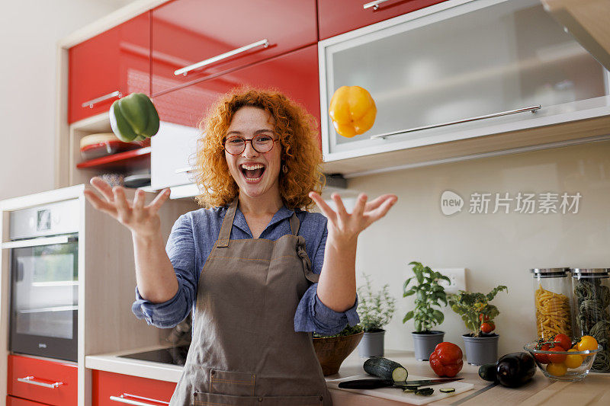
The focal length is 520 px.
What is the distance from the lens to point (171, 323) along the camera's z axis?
1.06 m

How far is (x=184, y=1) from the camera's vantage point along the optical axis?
212cm

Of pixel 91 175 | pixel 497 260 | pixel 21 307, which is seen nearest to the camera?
pixel 497 260

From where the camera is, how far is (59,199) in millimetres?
2092

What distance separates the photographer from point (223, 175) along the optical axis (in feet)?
4.16

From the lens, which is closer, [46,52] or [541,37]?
[541,37]

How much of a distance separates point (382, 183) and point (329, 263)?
1.05 metres

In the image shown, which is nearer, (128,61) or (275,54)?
(275,54)

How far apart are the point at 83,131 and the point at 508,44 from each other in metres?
2.07

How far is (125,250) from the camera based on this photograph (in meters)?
2.10

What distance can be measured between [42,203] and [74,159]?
0.50 m

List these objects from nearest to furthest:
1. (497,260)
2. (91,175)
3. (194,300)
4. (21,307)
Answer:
1. (194,300)
2. (497,260)
3. (21,307)
4. (91,175)

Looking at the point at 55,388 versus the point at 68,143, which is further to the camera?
the point at 68,143

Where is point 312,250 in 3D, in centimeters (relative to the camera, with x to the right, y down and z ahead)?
(2, 11, 122)

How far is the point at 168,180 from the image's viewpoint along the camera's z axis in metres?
2.11

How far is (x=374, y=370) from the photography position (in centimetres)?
140

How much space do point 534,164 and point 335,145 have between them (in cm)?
63

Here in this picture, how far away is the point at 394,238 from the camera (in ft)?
6.37

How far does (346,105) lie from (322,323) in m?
0.47

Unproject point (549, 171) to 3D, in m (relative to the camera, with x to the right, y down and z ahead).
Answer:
(0.76, -0.10, 1.63)

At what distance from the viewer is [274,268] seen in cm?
115

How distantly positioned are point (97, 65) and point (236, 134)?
1.59m

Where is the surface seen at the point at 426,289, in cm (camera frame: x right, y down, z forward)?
(40, 28, 172)
